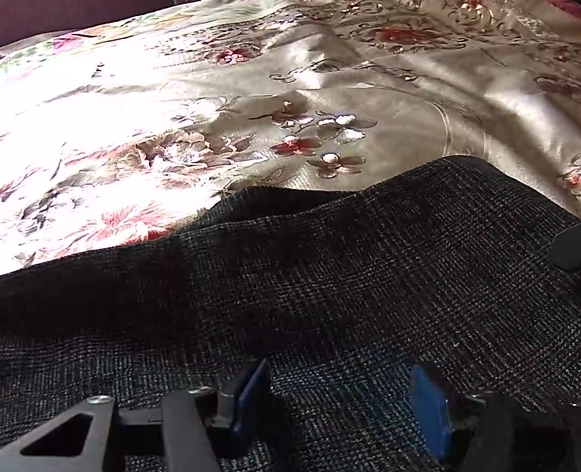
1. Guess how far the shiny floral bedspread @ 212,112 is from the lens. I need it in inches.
roughly 17.3 inches
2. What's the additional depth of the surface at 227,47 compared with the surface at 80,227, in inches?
roughly 14.1 inches
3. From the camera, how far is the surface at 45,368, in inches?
roughly 6.8 inches
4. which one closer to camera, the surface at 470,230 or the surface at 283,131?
the surface at 470,230
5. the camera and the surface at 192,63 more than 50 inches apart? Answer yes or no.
no
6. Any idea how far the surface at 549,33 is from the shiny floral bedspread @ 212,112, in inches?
roughly 20.8 inches
